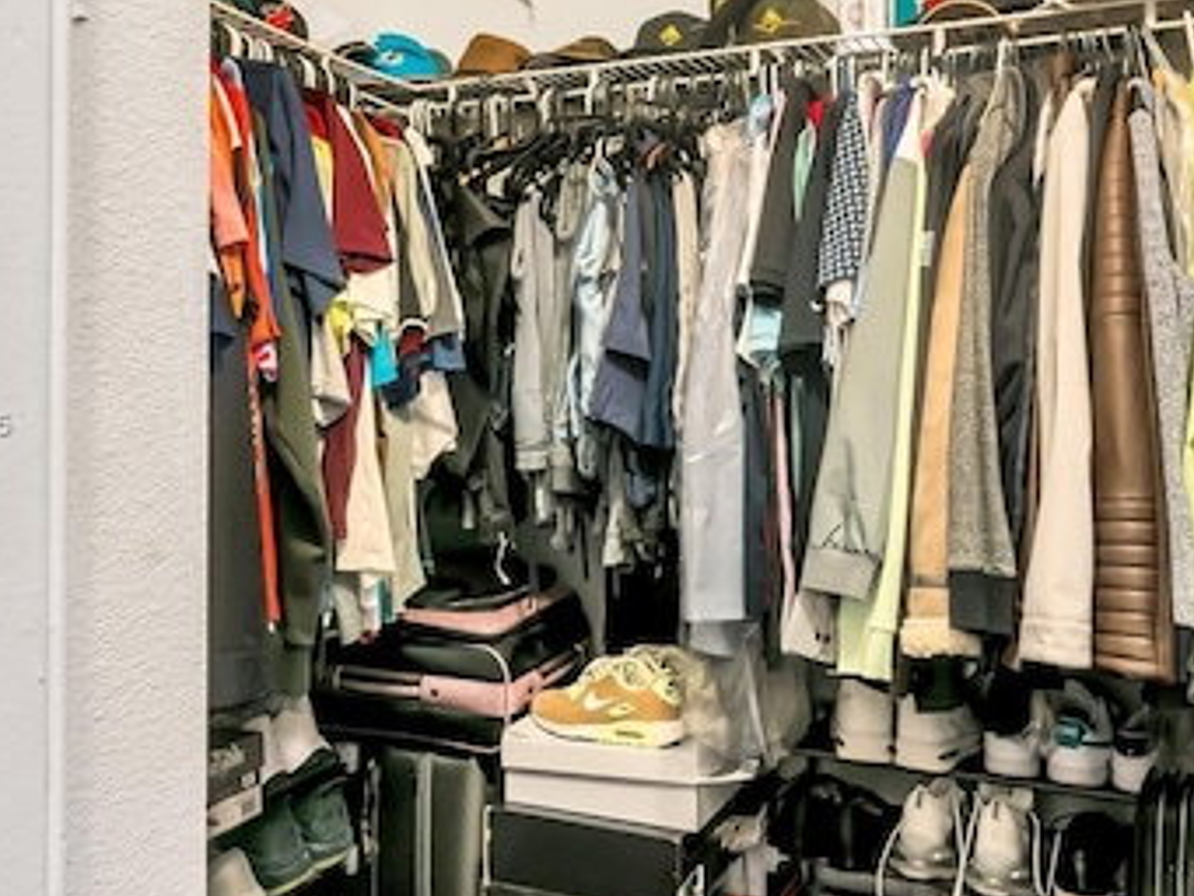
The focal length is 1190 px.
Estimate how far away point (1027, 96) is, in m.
1.558
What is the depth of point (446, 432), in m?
1.866
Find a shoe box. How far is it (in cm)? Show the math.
Pixel: (604, 859)
Edge pixels: (488, 841), (719, 876)
Span in pixels = sqrt((719 - 488)^2 + (876 - 841)^2) = 234 px
True span ≈ 35.1 cm
Distance from the camera = focal length * true span / span in pixels = 1190 * 35.1 / 234 = 178.5 cm
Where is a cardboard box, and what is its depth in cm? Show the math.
Pixel: (618, 778)
Edge pixels: (505, 764), (737, 792)
Span in pixels = sqrt((737 - 505)^2 + (792 - 764)^2) = 234 px
True span ≈ 35.1 cm
Distance from the camera = focal length * true span / span in pixels = 1190 * 35.1 / 234 = 178.5 cm
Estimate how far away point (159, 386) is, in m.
0.715
